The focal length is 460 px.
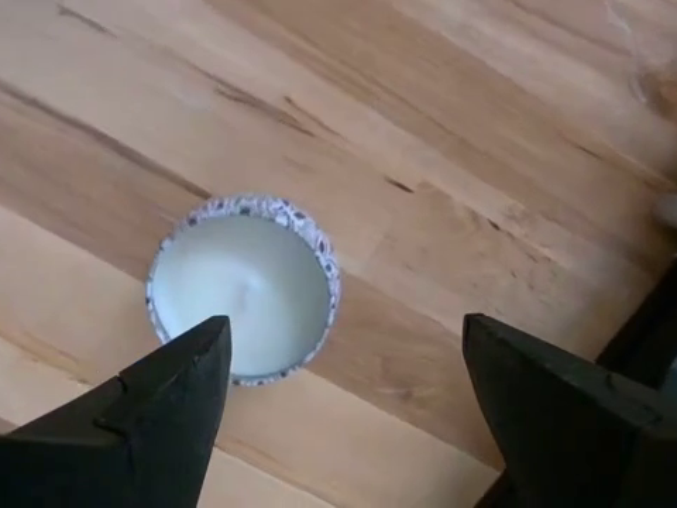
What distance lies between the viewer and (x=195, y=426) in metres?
0.080

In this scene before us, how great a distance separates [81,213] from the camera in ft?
0.554

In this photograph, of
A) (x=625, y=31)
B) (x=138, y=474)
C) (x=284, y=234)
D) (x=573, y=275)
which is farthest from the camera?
(x=573, y=275)

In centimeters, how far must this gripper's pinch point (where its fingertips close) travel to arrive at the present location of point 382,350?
8.1

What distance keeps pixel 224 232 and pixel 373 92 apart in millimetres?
73

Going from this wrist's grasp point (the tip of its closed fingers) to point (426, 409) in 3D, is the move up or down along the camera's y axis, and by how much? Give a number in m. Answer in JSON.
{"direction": "down", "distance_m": 0.047}

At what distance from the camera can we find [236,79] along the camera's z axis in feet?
0.523

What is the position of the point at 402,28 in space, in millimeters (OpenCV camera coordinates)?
(22, -77, 158)

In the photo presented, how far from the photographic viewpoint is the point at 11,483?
1.46 inches

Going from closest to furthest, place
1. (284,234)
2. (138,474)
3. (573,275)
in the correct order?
(138,474) < (284,234) < (573,275)

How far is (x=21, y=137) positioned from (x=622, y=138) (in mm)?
219

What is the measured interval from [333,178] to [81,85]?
0.317 ft

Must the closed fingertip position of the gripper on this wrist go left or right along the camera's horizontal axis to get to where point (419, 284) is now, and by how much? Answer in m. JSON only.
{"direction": "right", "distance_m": 0.027}

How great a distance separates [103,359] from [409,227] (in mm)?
135

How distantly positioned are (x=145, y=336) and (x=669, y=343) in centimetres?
19.4

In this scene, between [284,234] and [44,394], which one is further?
[44,394]

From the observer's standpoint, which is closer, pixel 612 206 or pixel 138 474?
pixel 138 474

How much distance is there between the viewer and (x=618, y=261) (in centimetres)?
18.1

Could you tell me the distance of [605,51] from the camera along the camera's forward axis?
6.38 inches

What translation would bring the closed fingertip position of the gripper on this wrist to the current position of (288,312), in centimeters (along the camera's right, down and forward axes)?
(-2.1, 0.0, 3.8)

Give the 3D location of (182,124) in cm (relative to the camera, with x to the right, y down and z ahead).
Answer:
(-5.7, -4.7, 16.2)

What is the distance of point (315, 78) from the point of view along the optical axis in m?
0.160

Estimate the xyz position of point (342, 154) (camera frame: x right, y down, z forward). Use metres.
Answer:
(0.001, -0.036, 0.167)

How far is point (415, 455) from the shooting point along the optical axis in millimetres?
200

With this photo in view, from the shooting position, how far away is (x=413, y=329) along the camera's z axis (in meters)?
0.185

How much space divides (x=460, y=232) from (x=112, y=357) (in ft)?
0.489

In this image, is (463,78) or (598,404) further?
(463,78)
